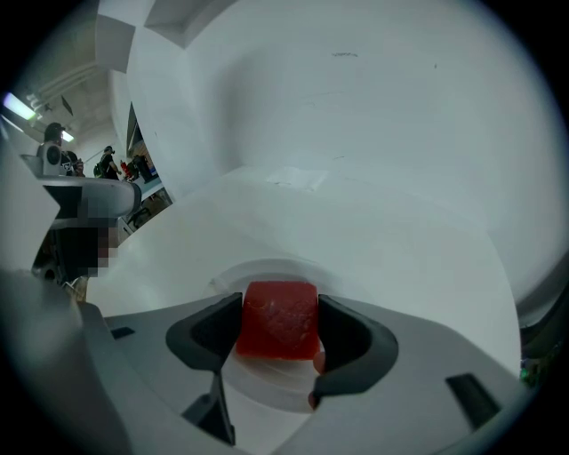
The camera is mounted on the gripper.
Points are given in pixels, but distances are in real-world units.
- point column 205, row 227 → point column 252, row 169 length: 263 millimeters
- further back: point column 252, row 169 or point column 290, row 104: point column 252, row 169
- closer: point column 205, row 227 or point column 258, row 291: point column 258, row 291
